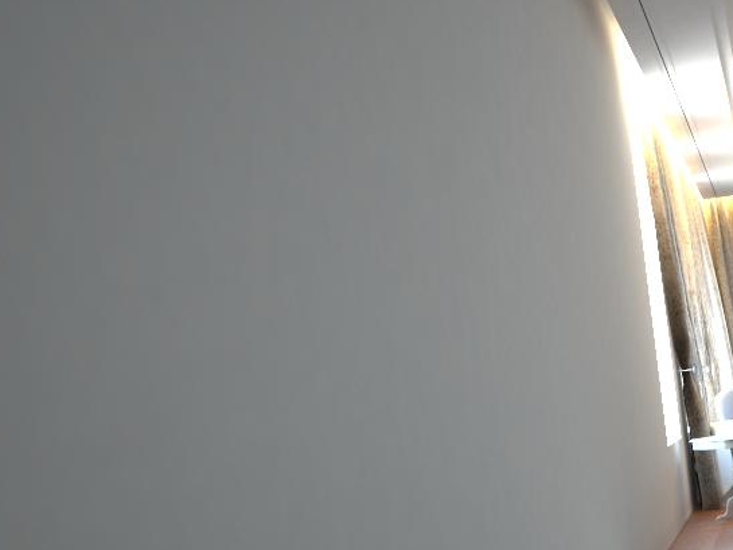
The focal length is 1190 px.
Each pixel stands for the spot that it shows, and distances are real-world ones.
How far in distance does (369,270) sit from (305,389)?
629mm

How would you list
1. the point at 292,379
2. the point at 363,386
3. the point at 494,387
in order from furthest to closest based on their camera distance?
the point at 494,387
the point at 363,386
the point at 292,379

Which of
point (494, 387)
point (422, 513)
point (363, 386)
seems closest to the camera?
point (363, 386)

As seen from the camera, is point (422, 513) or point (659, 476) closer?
point (422, 513)

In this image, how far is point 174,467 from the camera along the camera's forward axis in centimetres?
220

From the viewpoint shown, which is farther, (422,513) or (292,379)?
(422,513)

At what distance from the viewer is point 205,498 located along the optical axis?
2.29m

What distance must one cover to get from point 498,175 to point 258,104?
2.50 metres

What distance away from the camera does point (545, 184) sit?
6.23 metres

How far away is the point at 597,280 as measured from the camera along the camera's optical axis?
761cm

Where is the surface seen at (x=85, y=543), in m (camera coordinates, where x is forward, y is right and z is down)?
(1.91, -0.44, 0.42)

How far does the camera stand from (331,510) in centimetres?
287

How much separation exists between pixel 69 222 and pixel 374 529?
145cm

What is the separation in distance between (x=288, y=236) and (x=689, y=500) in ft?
32.1

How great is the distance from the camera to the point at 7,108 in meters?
1.88

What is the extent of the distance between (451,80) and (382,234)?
4.11ft

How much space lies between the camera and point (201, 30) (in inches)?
101

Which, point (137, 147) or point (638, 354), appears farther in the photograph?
point (638, 354)

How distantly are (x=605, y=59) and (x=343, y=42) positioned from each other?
6687 mm

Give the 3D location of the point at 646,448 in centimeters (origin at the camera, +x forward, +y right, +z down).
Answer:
(889, 212, 132)

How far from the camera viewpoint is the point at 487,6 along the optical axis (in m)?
5.42

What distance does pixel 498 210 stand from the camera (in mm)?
5063

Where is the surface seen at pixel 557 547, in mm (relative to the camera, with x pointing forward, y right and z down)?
(5303, 859, 1232)
